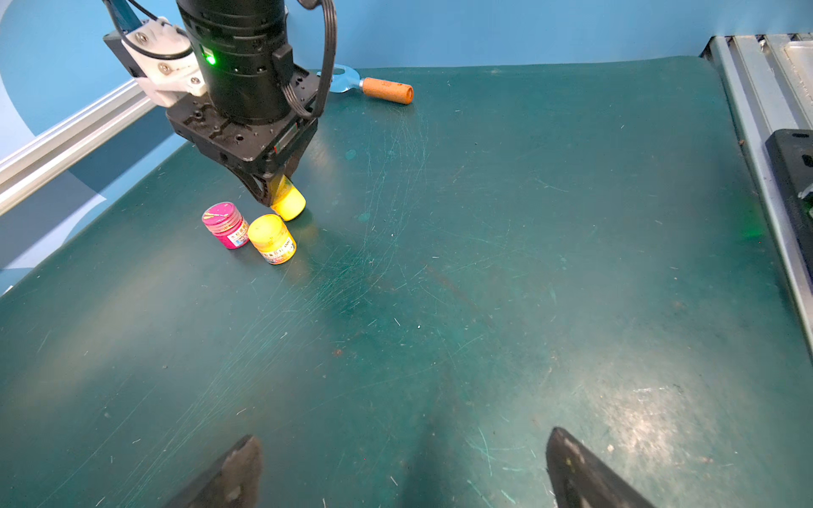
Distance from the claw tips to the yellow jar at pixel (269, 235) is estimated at 21.2 cm.
